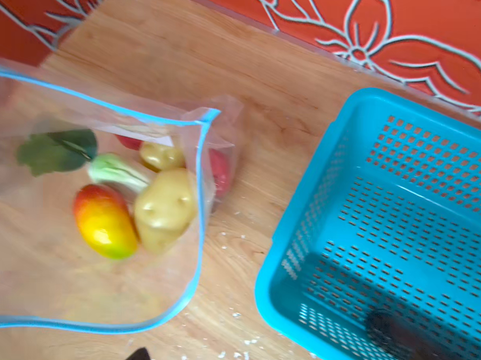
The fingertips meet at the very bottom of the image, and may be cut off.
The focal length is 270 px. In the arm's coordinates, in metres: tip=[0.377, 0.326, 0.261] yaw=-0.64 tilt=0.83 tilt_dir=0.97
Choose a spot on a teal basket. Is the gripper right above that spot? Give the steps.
Teal basket: at (443, 123)
Spot straight below the gripper: (284, 334)
Gap right in the image ≈ 0.177 m
Gap up in the image ≈ 0.198 m
Image right, in the arm's axes = (cos(yaw), sin(yaw)) = (cos(-0.64), sin(-0.64)) = (0.802, -0.597)
Image up, in the arm's axes = (-sin(yaw), cos(yaw)) = (0.597, 0.802)
Move = gap right * image right + gap up * image up = 0.177 * (0.802, -0.597) + 0.198 * (0.597, 0.802) = (0.260, 0.053) m
New position = tip + move = (0.377, 0.326) + (0.260, 0.053) = (0.637, 0.379) m
Distance to move = sqrt(0.260^2 + 0.053^2) = 0.265 m
Lined up (within 0.02 m)? 0.265 >= 0.02, so no
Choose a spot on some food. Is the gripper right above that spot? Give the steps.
Food: at (164, 209)
Spot straight below the gripper: (284, 334)
Gap right in the image ≈ -0.122 m
Gap up in the image ≈ 0.110 m
Image right, in the arm's axes = (cos(yaw), sin(yaw)) = (cos(-0.64), sin(-0.64)) = (0.802, -0.597)
Image up, in the arm's axes = (-sin(yaw), cos(yaw)) = (0.597, 0.802)
Move = gap right * image right + gap up * image up = -0.122 * (0.802, -0.597) + 0.110 * (0.597, 0.802) = (-0.032, 0.161) m
New position = tip + move = (0.377, 0.326) + (-0.032, 0.161) = (0.345, 0.487) m
Distance to move = sqrt((-0.032)^2 + 0.161^2) = 0.164 m
Lined up (within 0.02 m)? 0.164 >= 0.02, so no
